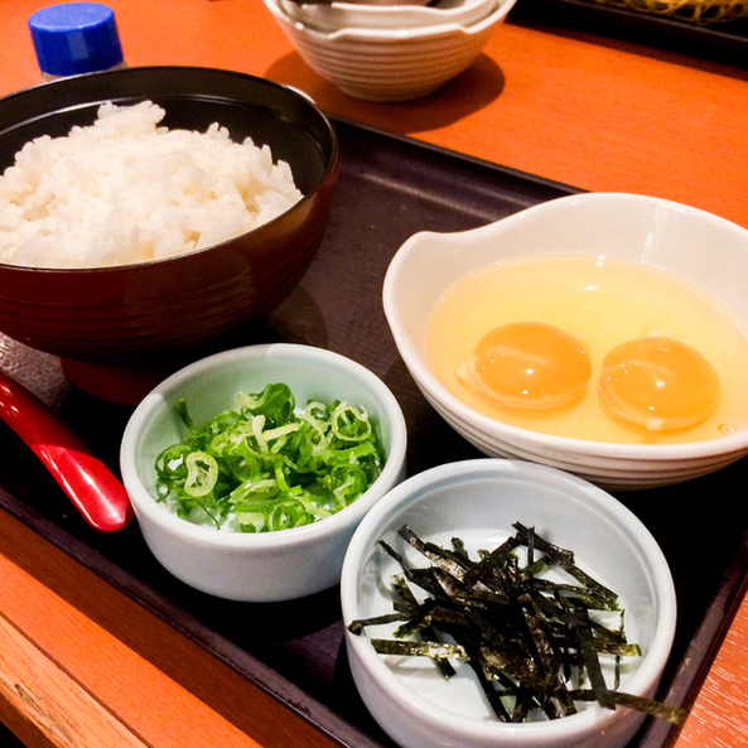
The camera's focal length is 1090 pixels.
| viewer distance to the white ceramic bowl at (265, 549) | 0.29 m |
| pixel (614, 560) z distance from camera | 0.31 m |
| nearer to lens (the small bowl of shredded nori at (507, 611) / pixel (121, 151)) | the small bowl of shredded nori at (507, 611) |
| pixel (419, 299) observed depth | 0.36 m |
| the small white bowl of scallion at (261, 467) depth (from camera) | 0.33 m |
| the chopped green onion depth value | 0.33 m |
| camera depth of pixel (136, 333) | 0.33 m |
